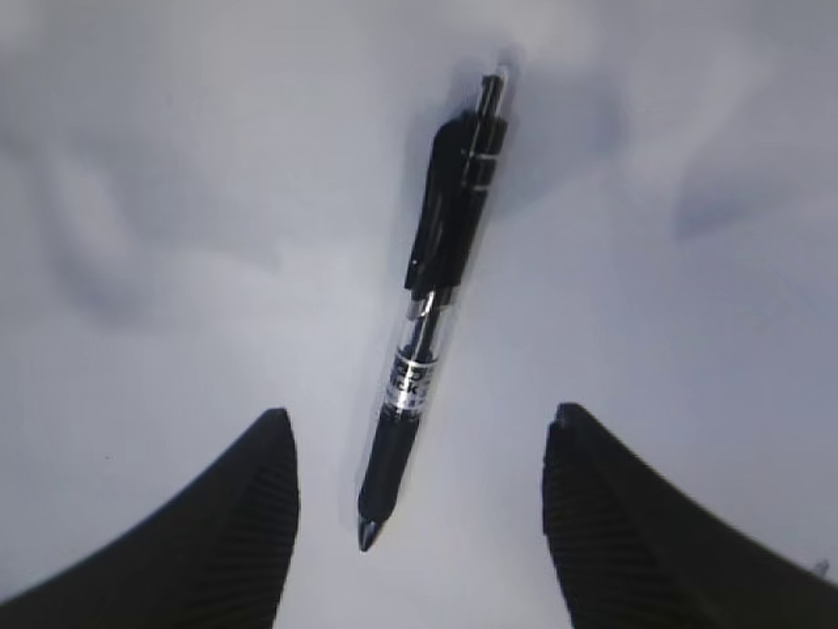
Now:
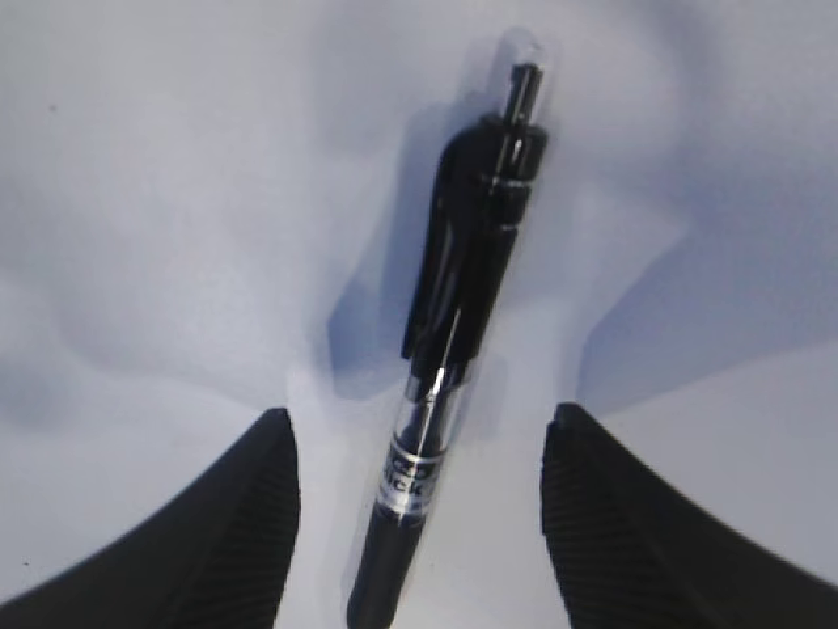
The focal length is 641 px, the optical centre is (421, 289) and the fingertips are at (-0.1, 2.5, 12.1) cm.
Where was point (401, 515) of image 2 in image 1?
[401, 410]
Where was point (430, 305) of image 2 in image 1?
[425, 245]
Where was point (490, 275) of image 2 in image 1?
[466, 223]
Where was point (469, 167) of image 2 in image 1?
[452, 145]
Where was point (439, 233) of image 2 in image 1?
[432, 197]
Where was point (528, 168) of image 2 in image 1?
[494, 146]
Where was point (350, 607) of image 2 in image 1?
[359, 495]
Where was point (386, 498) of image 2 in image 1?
[391, 397]
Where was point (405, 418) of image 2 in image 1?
[406, 336]
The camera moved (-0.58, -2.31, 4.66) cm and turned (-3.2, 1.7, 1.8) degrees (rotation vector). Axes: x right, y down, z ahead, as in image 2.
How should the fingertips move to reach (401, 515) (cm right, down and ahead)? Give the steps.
Same point in image 1: (401, 410)
Lens distortion: small
Without the rotation = (401, 410) rotated by (3.2, -1.7, -1.8) degrees = (385, 374)
Disparity in y = 374 - 515 = -141 px
Pixels from centre = 374 - 289 = 85 px
Depth = (focal length * move down - pixels from centre * move ahead) / disparity = (641 * (-2.31) - 85 * 4.66) / (-141) = (-1480.71 - 396.1) / (-141) = -1876.81 / (-141) = 13.3 cm
Right of the camera = (x - centre x) * depth / focal length = (401 - 421) * 13.3 / 641 = -0.4 cm
Down from the camera = (y - centre y) * depth / focal length = (515 - 289) * 13.3 / 641 = 4.7 cm
Offset = (right, down, depth) - fingertips = (-0.4, 4.7, 13.3) - (-0.1, 2.5, 12.1) = (-0.3, 2.2, 1.2) cm
Would the fingertips close on that exact spot? no
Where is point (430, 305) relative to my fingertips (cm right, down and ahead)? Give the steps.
Same point in image 1: (425, 245)
Lens distortion: small
Without the rotation = (425, 245) rotated by (3.2, -1.7, -1.8) degrees = (404, 209)
Disparity in y = 209 - 305 = -96 px
Pixels from centre = 209 - 289 = -80 px
Depth = (focal length * move down - pixels from centre * move ahead) / disparity = (641 * (-2.31) - (-80) * 4.66) / (-96) = (-1480.71 - (-372.8)) / (-96) = -1107.91 / (-96) = 11.5 cm
Right of the camera = (x - centre x) * depth / focal length = (430 - 421) * 11.5 / 641 = 0.2 cm
Down from the camera = (y - centre y) * depth / focal length = (305 - 289) * 11.5 / 641 = 0.3 cm
Offset = (right, down, depth) - fingertips = (0.2, 0.3, 11.5) - (-0.1, 2.5, 12.1) = (0.3, -2.2, -0.6) cm
Would the fingertips close on that exact spot? no
